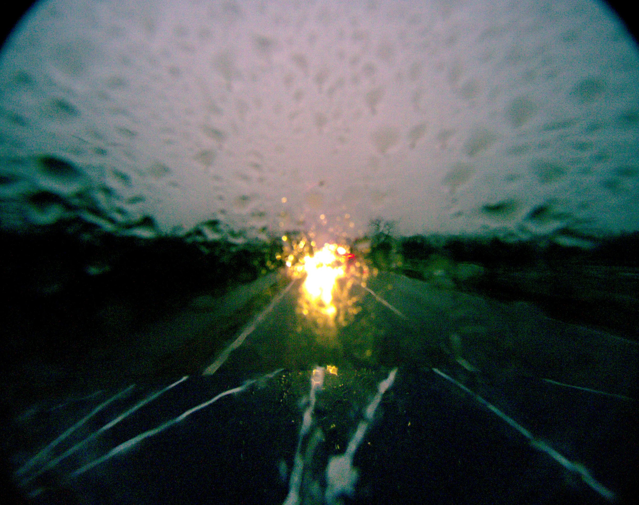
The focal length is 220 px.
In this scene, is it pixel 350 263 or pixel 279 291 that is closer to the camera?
pixel 279 291

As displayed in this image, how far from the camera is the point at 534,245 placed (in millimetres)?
38701

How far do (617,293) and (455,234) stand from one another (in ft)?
201

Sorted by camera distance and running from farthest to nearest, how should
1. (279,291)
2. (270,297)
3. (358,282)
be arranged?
(358,282)
(279,291)
(270,297)

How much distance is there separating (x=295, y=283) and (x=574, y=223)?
154 feet

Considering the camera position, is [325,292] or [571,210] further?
[571,210]

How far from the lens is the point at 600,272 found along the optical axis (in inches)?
997

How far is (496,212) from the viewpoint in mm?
1765

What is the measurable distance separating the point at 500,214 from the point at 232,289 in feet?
40.9

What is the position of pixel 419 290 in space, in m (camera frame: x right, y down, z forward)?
(4.31, 1.55, 9.82)

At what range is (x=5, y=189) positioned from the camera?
71.9ft

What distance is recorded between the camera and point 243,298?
9490mm

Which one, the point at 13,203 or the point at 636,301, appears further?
the point at 13,203

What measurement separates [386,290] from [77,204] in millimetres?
31329

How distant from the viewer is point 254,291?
37.0ft

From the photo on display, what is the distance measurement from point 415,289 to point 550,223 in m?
43.4

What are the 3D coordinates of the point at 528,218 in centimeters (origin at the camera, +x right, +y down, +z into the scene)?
(3619, -636, 3900)

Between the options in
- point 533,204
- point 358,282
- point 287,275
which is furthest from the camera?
point 533,204

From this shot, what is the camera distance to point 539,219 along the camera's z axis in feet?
123

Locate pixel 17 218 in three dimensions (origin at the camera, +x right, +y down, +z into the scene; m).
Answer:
(-28.89, -3.45, 21.40)

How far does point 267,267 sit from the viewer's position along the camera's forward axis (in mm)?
24266

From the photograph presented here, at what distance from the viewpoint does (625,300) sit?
11499 mm

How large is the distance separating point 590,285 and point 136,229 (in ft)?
254
